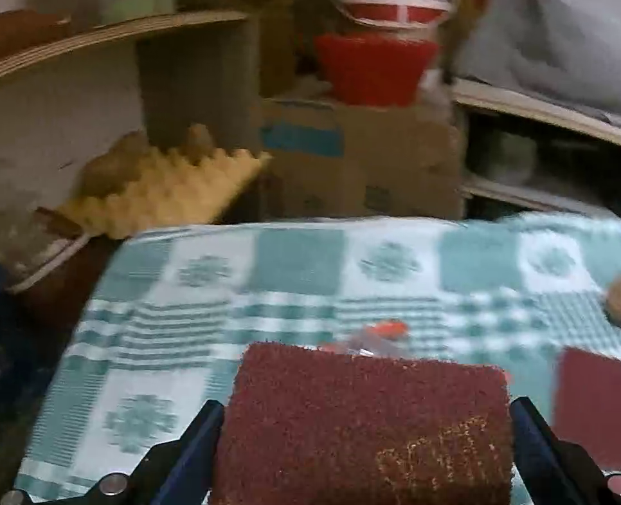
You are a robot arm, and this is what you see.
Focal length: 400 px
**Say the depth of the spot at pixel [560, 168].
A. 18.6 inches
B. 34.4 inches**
B. 34.4 inches

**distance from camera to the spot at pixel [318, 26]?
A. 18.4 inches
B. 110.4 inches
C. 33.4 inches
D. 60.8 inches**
C. 33.4 inches

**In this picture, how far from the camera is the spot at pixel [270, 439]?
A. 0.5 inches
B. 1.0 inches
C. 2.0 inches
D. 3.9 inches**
D. 3.9 inches

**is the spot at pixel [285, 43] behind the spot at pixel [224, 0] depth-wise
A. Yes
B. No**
A. Yes

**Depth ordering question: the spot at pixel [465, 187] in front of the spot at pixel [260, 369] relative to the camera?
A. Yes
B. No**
B. No

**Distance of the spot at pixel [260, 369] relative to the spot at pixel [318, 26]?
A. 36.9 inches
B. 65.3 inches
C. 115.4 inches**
A. 36.9 inches

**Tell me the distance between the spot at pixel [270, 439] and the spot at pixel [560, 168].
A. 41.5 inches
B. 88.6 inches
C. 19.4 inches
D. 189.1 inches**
A. 41.5 inches

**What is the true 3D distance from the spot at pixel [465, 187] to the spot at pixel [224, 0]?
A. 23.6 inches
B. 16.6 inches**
A. 23.6 inches

